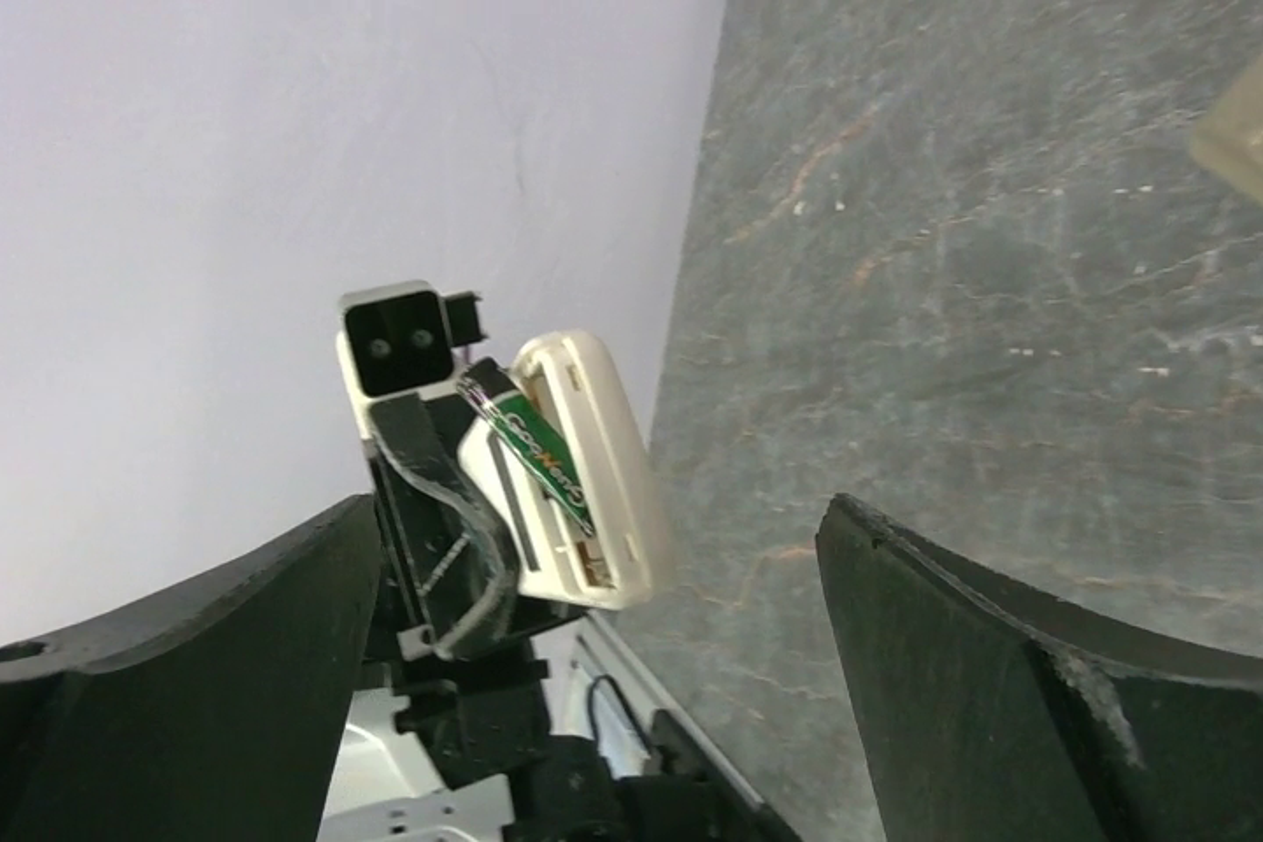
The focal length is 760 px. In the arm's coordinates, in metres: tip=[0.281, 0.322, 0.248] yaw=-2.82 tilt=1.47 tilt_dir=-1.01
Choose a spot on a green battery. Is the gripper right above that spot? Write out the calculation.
Green battery: at (514, 428)
Where the gripper would land: (598, 508)
Offset right in the image ≈ -0.006 m
Offset up in the image ≈ 0.017 m
Image right, in the arm's axes = (cos(yaw), sin(yaw)) = (cos(-2.82), sin(-2.82)) = (-0.949, -0.316)
Image up, in the arm's axes = (-sin(yaw), cos(yaw)) = (0.316, -0.949)
Move = offset right × image right + offset up × image up = -0.006 × (-0.949, -0.316) + 0.017 × (0.316, -0.949) = (0.011, -0.014) m
Target = tip + move = (0.281, 0.322) + (0.011, -0.014) = (0.292, 0.308) m
Length of the move = √(0.011² + (-0.014)²) = 0.018 m
Lined up (within 0.02 m)? 0.018 < 0.02, so yes
